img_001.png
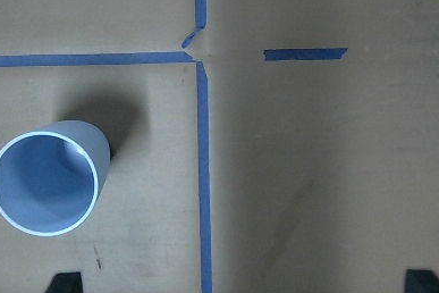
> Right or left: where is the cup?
left
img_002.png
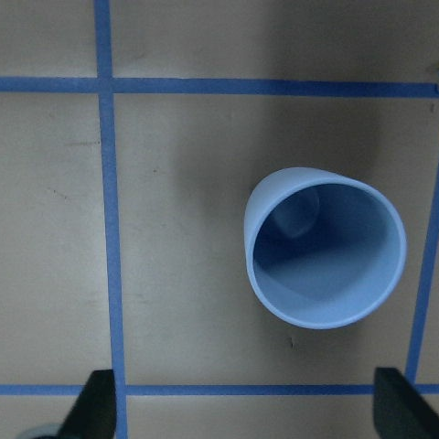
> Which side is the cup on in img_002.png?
right
